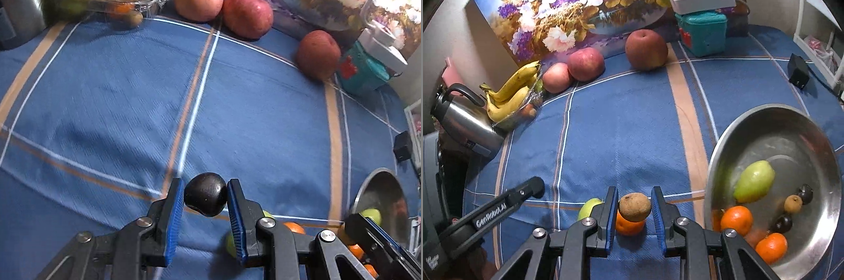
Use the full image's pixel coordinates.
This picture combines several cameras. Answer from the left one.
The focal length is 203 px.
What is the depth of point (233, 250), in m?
0.15
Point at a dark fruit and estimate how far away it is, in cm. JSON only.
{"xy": [205, 198], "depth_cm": 11.4}
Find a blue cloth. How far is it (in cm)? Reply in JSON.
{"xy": [133, 103], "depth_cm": 20.2}
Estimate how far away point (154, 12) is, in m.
0.25
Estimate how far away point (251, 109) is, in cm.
23.3
